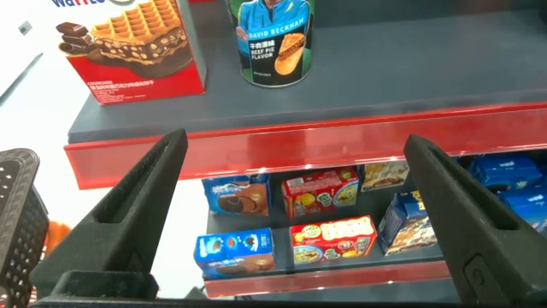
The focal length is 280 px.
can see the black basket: yep
